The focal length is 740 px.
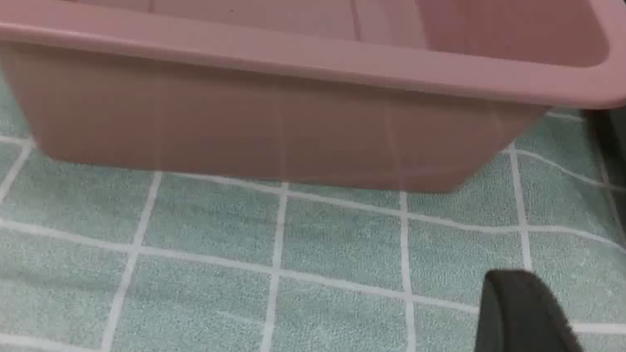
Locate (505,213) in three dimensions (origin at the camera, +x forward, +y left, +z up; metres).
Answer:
(0.303, -0.078, -0.015)

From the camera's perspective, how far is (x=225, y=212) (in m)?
0.271

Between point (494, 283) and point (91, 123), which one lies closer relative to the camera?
point (494, 283)

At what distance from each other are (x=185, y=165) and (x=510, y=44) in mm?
139

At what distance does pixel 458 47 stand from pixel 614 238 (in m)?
0.107

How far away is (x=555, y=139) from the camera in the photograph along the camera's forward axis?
34.1cm

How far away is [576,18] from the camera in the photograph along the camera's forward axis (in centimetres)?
26.2

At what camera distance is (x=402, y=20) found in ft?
1.245

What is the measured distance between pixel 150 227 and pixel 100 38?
0.294ft

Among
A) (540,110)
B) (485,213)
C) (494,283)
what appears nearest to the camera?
(494,283)

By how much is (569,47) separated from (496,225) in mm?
76

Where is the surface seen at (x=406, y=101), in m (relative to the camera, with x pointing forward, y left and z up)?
(0.231, -0.029, 0.023)

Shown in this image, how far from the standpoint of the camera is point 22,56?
0.676 feet

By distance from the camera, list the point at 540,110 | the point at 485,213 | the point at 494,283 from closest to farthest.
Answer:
1. the point at 494,283
2. the point at 540,110
3. the point at 485,213

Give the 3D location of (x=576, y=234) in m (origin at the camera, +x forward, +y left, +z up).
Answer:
(0.304, -0.107, -0.024)

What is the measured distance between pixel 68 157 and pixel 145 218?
0.036m

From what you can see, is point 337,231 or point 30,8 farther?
point 337,231

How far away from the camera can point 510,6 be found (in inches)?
12.05

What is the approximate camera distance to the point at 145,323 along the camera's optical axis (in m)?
0.235

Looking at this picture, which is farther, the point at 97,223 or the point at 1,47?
the point at 97,223

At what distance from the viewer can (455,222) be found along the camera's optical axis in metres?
0.293

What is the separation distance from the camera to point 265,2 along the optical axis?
36.1 cm

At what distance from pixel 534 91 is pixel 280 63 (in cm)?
7.4
